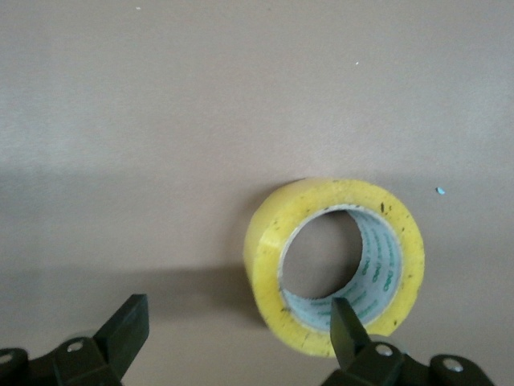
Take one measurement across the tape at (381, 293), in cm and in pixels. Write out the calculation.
True span ≈ 10.6 cm
Opposite edges: (253, 291), (418, 230)
Span in the image = √((418 − 253)² + (291 − 230)²) = 176 px
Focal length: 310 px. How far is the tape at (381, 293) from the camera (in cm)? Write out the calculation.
Depth = focal length × true span ÷ span in the image = 310 × 10.6 ÷ 176 = 18.7 cm
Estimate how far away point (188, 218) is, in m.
0.213
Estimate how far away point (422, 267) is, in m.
0.195
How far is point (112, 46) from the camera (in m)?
0.196
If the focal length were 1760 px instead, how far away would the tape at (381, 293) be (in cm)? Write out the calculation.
Depth = focal length × true span ÷ span in the image = 1760 × 10.6 ÷ 176 = 106.0 cm
